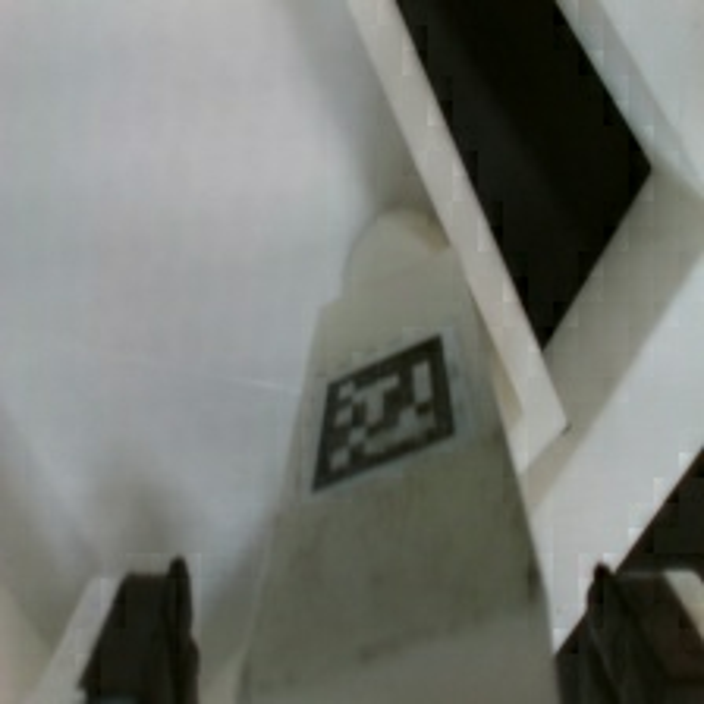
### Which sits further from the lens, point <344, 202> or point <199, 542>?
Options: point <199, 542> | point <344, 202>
point <199, 542>

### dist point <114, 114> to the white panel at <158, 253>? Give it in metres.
0.022 meters

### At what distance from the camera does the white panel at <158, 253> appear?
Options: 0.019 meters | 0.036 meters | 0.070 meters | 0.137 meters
0.137 meters

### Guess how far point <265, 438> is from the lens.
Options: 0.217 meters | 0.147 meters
0.147 meters

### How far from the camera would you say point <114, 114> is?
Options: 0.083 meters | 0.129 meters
0.129 meters

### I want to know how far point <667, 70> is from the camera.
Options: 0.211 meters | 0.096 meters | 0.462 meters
0.096 meters

